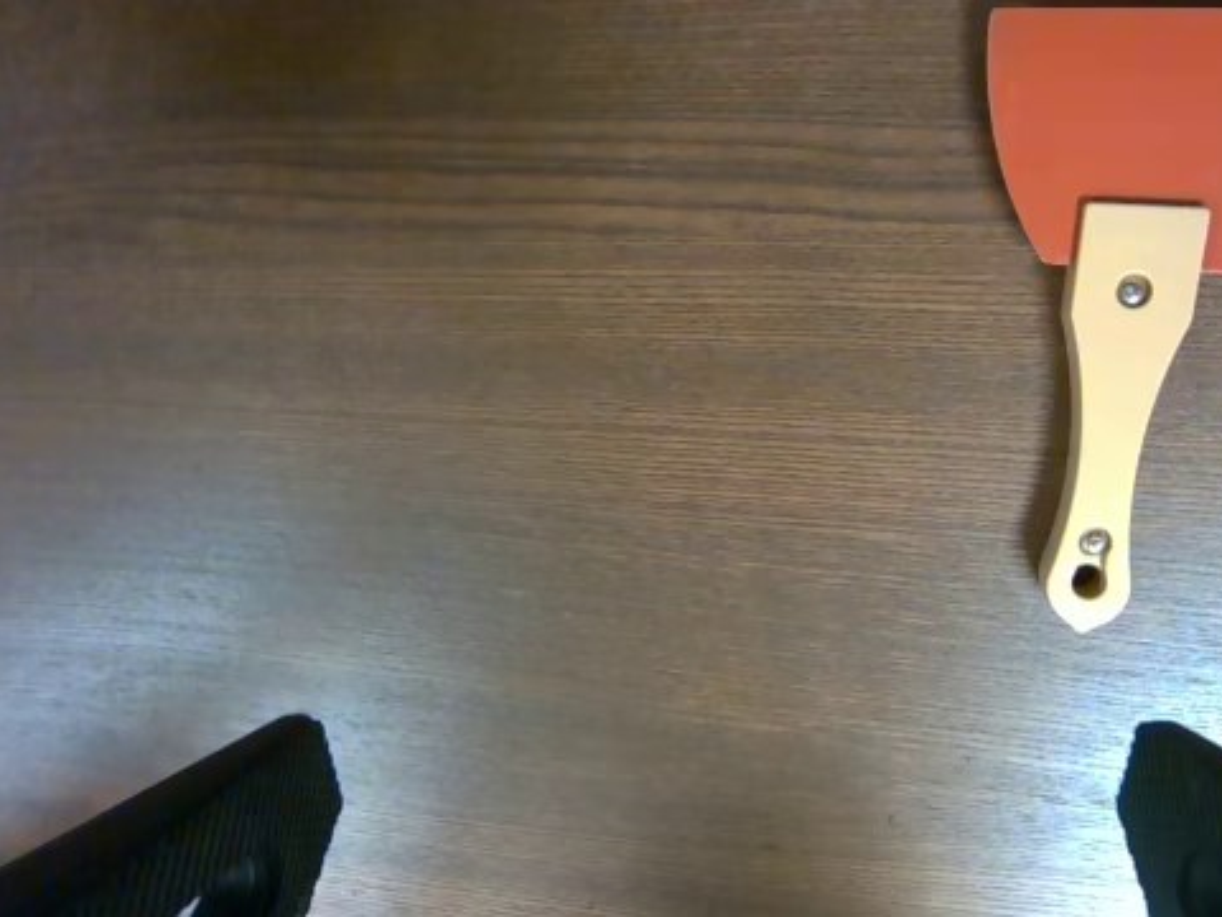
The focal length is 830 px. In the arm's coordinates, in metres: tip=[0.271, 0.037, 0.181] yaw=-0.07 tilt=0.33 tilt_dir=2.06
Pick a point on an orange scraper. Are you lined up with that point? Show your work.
Orange scraper: at (1167, 110)
Where the gripper would land: (825, 477)
Gap right in the picture ≈ 0.095 m
Gap up in the picture ≈ 0.112 m
Picture right, in the arm's axes = (cos(yaw), sin(yaw)) = (cos(-0.07), sin(-0.07)) = (0.998, -0.070)
Picture up, in the arm's axes = (-sin(yaw), cos(yaw)) = (0.070, 0.998)
Move = gap right * picture right + gap up * picture up = 0.095 * (0.998, -0.070) + 0.112 * (0.070, 0.998) = (0.103, 0.105) m
Target = tip + move = (0.271, 0.037) + (0.103, 0.105) = (0.374, 0.142) m
Distance to move = sqrt(0.103^2 + 0.105^2) = 0.147 m
Lined up (within 0.02 m)? 0.147 >= 0.02, so no
